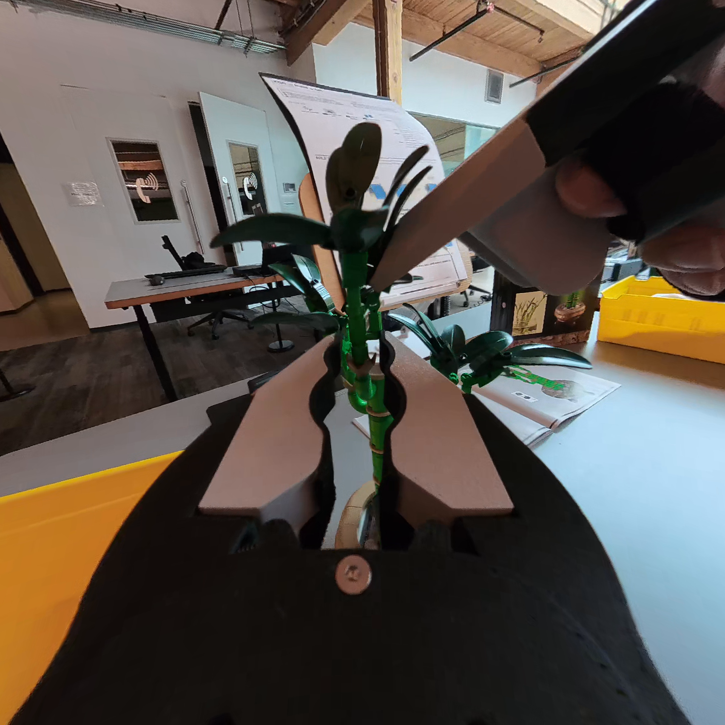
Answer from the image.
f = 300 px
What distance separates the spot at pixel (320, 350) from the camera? About 4.6 in.
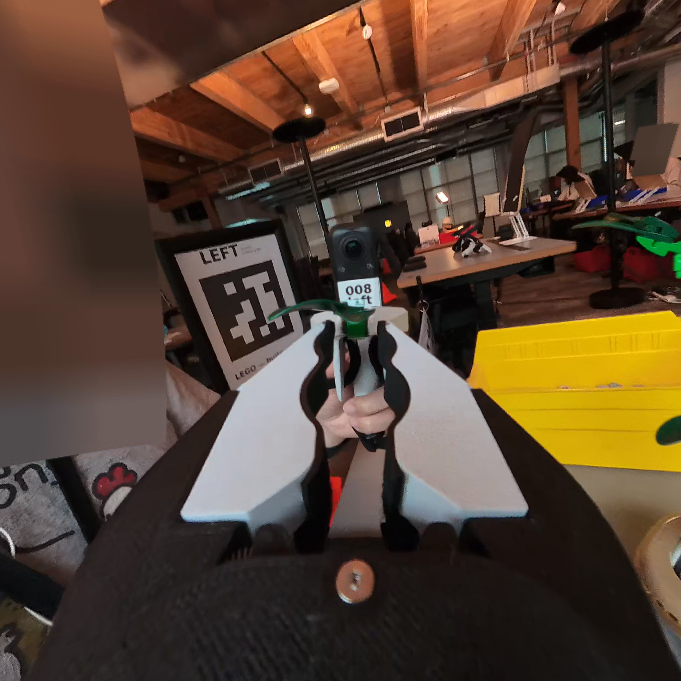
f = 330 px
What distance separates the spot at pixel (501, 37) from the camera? About 188.3 in.
